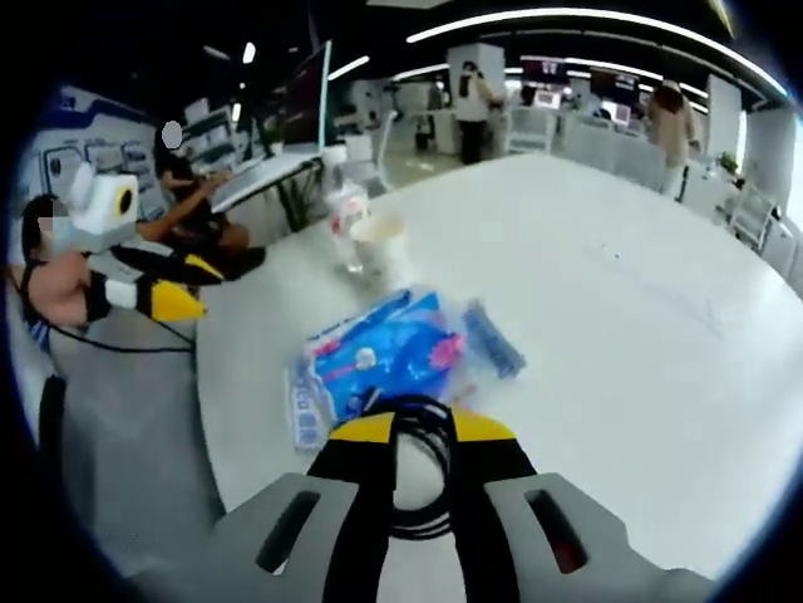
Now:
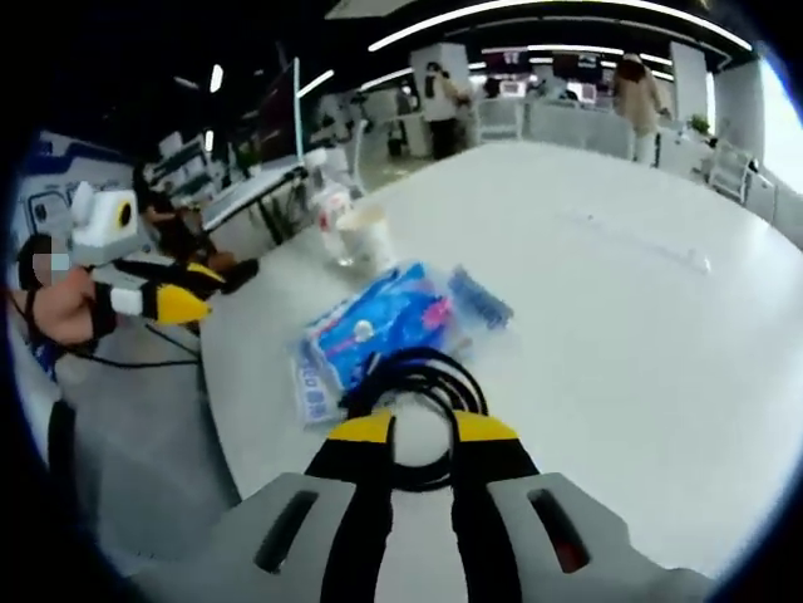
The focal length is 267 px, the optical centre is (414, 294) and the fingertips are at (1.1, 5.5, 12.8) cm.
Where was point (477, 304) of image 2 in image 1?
[490, 348]
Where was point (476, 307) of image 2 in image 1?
[488, 350]
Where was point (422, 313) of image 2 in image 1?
[430, 350]
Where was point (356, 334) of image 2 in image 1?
[358, 361]
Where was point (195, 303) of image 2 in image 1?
[189, 303]
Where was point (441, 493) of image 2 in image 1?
[434, 540]
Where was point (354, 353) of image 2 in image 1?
[352, 382]
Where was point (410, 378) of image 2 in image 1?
[408, 421]
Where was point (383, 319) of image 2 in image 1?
[388, 349]
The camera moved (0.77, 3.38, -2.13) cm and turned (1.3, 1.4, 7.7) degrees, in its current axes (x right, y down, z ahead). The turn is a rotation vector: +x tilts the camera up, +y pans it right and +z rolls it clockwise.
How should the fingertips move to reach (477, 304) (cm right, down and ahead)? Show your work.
Match in image 1: (490, 348)
Lens distortion: small
Corrected for the turn = (490, 348) rotated by (-1.3, -1.4, -7.7) degrees = (490, 344)
Disparity in y = 344 - 304 = 40 px
Pixels from centre = 344 - 294 = 50 px
Depth = (focal length * move down - pixels from centre * move ahead) / disparity = (267 * 3.38 - 50 * (-2.13)) / 40 = (902.46 - (-106.5)) / 40 = 1008.96 / 40 = 25.2 cm
Right of the camera ~ 6.1 cm
Down from the camera ~ 1.0 cm
From the fingertips = (right, down, depth) - fingertips = (6.1, 1.0, 25.2) - (1.1, 5.5, 12.8) = (5.0, -4.5, 12.4) cm
Would the fingertips close on that exact spot? no
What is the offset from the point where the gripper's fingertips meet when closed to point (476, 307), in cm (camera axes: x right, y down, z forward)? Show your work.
Match in image 1: (488, 350)
Lens distortion: small
Corrected for the turn = (488, 350) rotated by (-1.3, -1.4, -7.7) degrees = (489, 346)
Disparity in y = 346 - 307 = 39 px
Pixels from centre = 346 - 294 = 52 px
Depth = (focal length * move down - pixels from centre * move ahead) / disparity = (267 * 3.38 - 52 * (-2.13)) / 39 = (902.46 - (-110.76)) / 39 = 1013.22 / 39 = 26.0 cm
Right of the camera = (x - centre x) * depth / focal length = (476 - 414) * 26.0 / 267 = 6.0 cm
Down from the camera = (y - centre y) * depth / focal length = (307 - 294) * 26.0 / 267 = 1.3 cm
From the fingertips = (right, down, depth) - fingertips = (6.0, 1.3, 26.0) - (1.1, 5.5, 12.8) = (4.9, -4.2, 13.2) cm
Would the fingertips close on that exact spot? no
